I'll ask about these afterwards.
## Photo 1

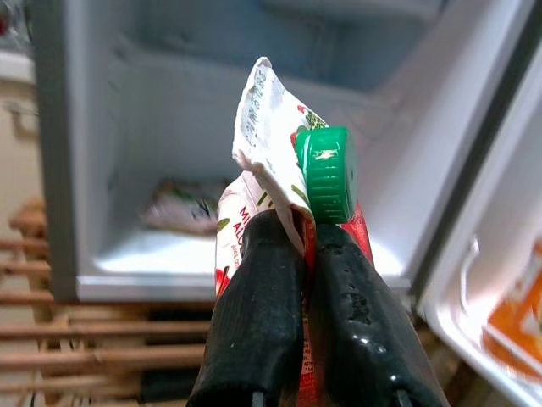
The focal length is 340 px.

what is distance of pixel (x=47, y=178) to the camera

Looks like 26.8 centimetres.

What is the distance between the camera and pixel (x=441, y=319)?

I'd say 36.0 centimetres.

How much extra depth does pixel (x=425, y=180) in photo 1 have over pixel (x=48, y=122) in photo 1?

It's 16.3 centimetres farther away.

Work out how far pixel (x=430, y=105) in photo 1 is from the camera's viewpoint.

Looks like 41.8 centimetres.

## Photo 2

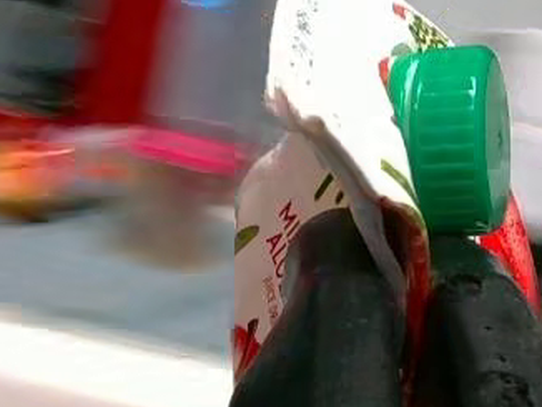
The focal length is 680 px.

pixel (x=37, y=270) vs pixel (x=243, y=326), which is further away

Pixel (x=37, y=270) is deeper.

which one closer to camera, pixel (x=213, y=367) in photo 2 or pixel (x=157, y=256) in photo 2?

Pixel (x=213, y=367) in photo 2 sits closer.

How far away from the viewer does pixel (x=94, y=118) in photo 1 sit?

I'd say 27.2 centimetres.

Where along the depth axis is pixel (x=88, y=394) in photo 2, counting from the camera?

Depth: 23.0 centimetres.

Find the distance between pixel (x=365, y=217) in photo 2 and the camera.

Maybe 7.5 centimetres.

